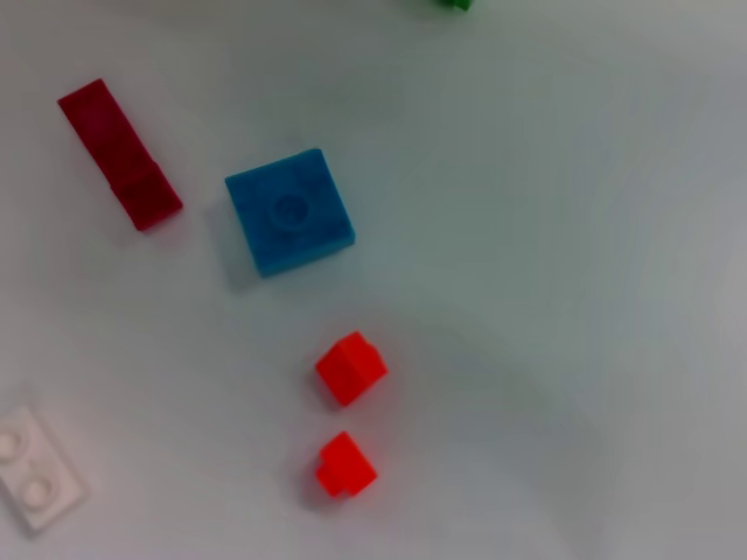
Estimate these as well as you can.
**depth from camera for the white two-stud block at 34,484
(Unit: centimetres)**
19.7 cm

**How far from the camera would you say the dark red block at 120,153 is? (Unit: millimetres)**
226 mm

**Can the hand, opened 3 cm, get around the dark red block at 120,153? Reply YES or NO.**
YES

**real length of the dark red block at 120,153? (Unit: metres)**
0.051 m

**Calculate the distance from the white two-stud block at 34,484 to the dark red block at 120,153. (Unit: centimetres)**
10.2 cm

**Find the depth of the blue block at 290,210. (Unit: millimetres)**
222 mm

